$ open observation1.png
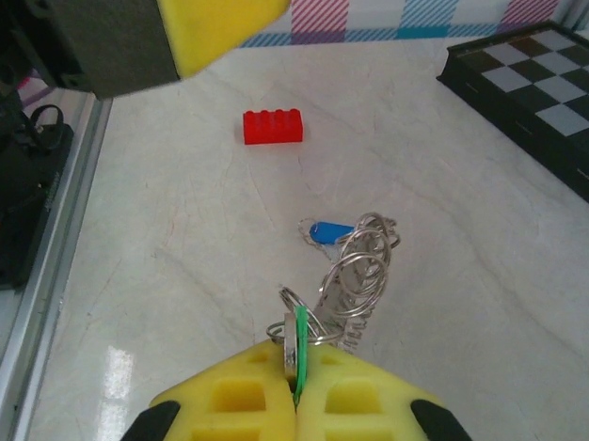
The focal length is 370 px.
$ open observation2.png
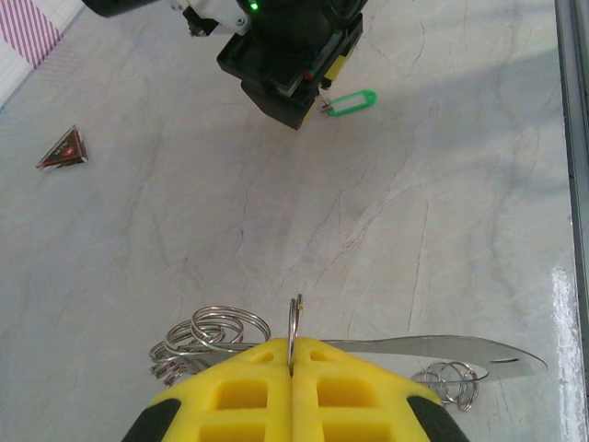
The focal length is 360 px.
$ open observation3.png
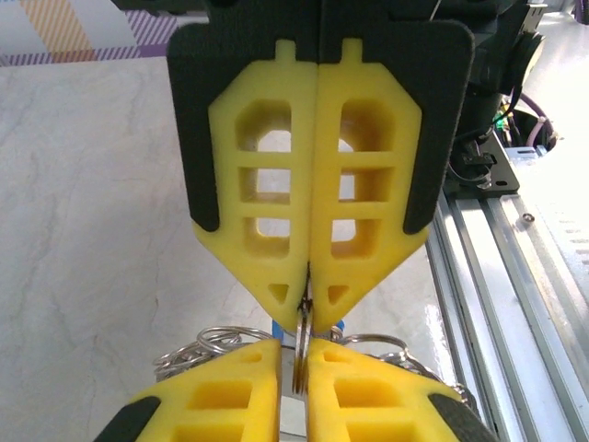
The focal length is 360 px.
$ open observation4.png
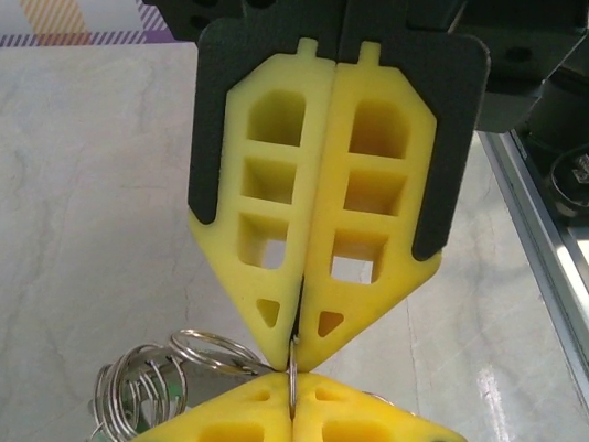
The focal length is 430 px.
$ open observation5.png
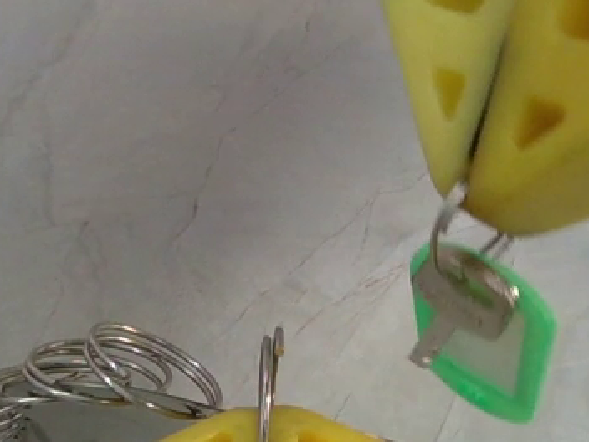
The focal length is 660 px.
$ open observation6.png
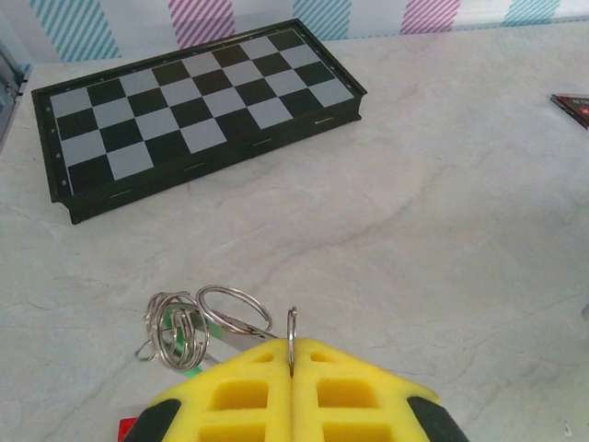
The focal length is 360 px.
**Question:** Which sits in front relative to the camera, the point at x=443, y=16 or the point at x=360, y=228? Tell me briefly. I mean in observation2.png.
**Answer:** The closer one is the point at x=360, y=228.

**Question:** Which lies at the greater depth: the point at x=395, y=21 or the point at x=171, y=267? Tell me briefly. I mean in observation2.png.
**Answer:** the point at x=395, y=21

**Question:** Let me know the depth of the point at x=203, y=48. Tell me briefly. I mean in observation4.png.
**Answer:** The camera is 83 millimeters from the point at x=203, y=48.

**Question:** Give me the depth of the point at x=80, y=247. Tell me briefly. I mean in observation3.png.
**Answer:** About 354 millimeters.

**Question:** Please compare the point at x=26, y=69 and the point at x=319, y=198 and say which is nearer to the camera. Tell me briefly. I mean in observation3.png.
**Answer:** The point at x=319, y=198, by the look of it.

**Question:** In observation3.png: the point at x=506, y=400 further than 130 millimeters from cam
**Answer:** Yes.

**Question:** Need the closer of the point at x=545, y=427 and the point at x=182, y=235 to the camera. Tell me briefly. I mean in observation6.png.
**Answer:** The point at x=545, y=427, it seems.

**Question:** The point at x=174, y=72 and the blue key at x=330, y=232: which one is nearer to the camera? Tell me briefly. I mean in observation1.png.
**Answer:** The point at x=174, y=72 is the nearer one.

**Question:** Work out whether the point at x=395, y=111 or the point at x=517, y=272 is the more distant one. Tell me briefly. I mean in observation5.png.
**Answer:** The point at x=395, y=111 is the more distant one.

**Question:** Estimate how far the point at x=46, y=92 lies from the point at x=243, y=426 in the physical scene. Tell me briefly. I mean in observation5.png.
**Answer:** 323 millimeters or so.

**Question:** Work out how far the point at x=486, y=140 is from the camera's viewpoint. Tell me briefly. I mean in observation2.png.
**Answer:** Estimated at 286 millimeters.

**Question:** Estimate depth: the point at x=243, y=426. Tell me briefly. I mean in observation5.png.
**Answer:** It's about 84 millimeters away.

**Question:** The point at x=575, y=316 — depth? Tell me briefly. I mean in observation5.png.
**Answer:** Somewhere near 287 millimeters.

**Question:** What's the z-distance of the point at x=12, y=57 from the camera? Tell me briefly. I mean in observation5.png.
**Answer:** Close to 377 millimeters.

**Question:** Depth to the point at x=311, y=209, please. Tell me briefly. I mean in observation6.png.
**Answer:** It's about 387 millimeters away.

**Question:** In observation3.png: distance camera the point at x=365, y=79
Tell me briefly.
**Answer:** It's 65 millimeters away.

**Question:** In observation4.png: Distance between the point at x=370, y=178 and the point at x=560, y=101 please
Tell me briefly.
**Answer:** The distance is about 343 millimeters.

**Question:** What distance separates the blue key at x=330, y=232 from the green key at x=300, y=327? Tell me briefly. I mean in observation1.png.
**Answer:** Somewhere around 253 millimeters.

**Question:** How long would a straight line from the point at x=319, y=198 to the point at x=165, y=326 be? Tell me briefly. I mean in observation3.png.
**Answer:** My estimate is 261 millimeters.

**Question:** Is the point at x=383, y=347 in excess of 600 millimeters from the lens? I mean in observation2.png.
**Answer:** No.

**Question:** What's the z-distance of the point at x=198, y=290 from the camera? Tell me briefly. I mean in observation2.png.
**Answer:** Its depth is about 291 millimeters.

